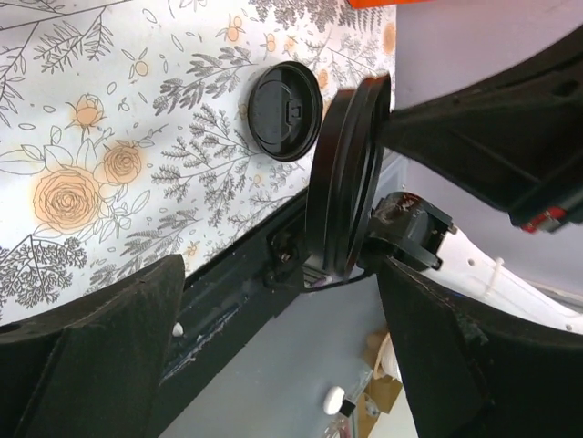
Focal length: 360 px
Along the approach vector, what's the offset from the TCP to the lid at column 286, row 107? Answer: Around 8.8 in to go.
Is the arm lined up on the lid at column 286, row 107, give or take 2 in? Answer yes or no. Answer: No
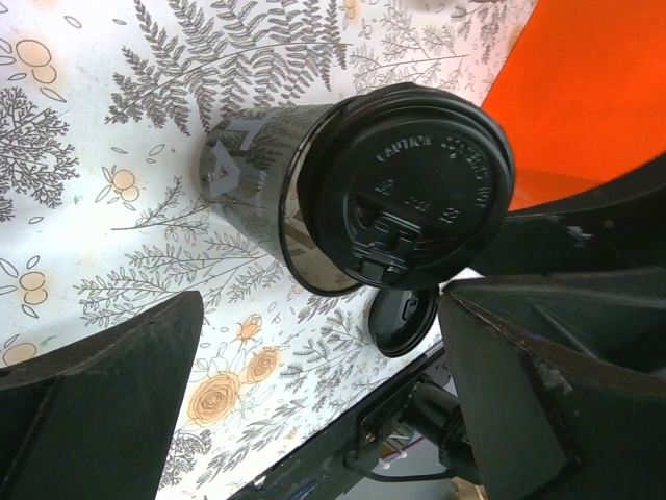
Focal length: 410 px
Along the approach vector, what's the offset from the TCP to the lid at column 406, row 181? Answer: Around 1.4 in to go.
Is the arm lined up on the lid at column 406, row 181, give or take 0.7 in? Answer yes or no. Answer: No
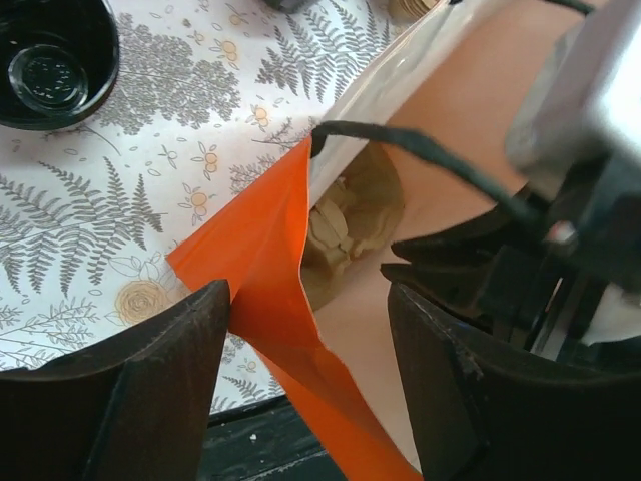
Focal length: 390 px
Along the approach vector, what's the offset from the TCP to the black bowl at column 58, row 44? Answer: Around 7.4 in to go.
